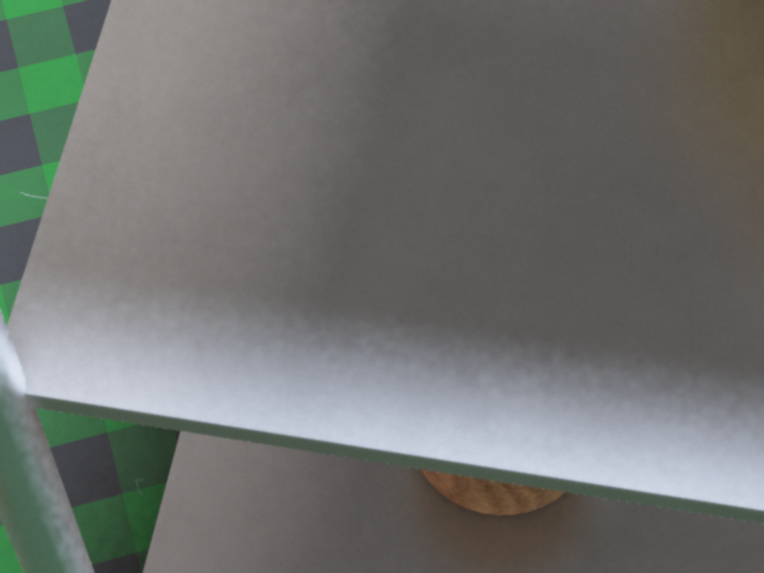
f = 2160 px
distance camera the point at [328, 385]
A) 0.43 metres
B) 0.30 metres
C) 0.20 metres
A)
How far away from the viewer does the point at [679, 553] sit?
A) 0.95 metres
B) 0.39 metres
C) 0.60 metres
C)
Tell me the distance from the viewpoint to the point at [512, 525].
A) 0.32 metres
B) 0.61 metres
B)
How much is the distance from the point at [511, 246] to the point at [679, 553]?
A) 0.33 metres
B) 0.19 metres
B)
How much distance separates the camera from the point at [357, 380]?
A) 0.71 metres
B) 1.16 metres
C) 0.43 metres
C)
